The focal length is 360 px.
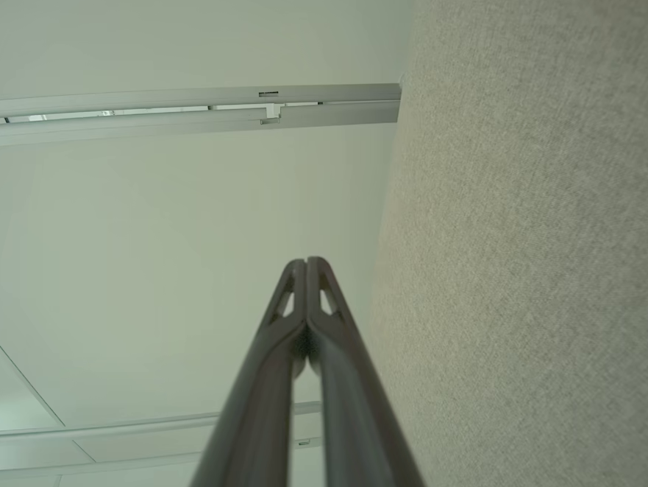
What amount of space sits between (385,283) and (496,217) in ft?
0.74

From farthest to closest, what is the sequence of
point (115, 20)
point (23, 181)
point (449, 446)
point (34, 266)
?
point (34, 266), point (23, 181), point (115, 20), point (449, 446)

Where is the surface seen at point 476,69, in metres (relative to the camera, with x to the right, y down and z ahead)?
(0.092, -0.106, 0.226)

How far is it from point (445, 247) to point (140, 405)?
3.873 ft

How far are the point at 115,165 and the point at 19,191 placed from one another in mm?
199

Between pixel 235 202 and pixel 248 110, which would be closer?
pixel 248 110

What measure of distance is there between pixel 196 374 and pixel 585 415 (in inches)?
42.07

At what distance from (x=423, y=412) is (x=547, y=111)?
26.6 centimetres

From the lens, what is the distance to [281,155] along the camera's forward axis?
0.70 meters

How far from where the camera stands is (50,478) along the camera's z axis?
1135 millimetres

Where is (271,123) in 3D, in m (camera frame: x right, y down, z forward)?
(-0.098, -0.222, 0.663)

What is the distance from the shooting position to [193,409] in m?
1.16

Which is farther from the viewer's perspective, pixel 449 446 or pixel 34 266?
pixel 34 266

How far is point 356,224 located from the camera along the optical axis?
2.732 feet

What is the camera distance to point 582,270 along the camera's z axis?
15.9 centimetres

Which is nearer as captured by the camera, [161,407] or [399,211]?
[399,211]

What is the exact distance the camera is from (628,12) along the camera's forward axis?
5.17 inches

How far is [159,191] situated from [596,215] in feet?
2.32

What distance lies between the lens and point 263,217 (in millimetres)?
779

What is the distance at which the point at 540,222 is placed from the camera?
0.18 m

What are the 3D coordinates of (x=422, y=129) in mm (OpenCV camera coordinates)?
(82, -96, 309)

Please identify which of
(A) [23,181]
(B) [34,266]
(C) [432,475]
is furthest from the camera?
(B) [34,266]

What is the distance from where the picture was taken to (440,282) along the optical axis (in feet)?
0.93
